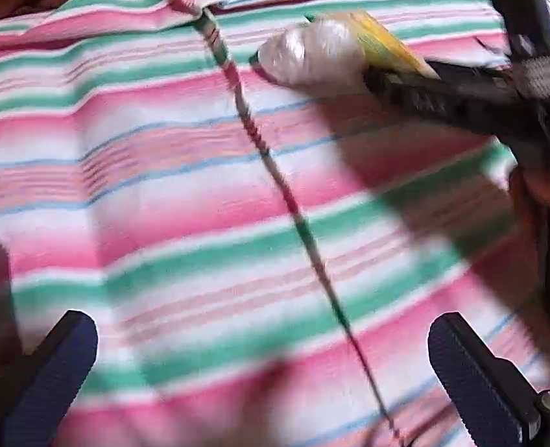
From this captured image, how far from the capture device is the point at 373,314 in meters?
0.19

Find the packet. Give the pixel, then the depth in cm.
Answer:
[384, 43], 26.1 cm

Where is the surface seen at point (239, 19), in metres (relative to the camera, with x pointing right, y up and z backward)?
(-0.027, 0.156, -0.276)

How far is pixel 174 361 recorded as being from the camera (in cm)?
16.6

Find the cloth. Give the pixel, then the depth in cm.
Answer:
(167, 196), 20.0 cm

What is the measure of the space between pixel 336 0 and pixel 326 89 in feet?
0.40

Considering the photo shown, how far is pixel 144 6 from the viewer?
26.3 cm

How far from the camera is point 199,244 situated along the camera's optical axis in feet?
0.63

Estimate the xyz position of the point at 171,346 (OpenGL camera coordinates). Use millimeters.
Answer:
(-46, -56, -169)

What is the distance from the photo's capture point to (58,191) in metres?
0.20

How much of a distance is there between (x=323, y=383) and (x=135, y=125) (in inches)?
6.72

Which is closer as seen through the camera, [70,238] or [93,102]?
[70,238]

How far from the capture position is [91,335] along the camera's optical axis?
0.10 metres

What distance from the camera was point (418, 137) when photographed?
0.835 ft

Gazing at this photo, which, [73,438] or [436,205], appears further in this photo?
[436,205]

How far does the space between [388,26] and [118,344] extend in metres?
0.32

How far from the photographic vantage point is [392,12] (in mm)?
323

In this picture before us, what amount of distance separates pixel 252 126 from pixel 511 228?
0.18 metres

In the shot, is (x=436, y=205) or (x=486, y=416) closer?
(x=486, y=416)
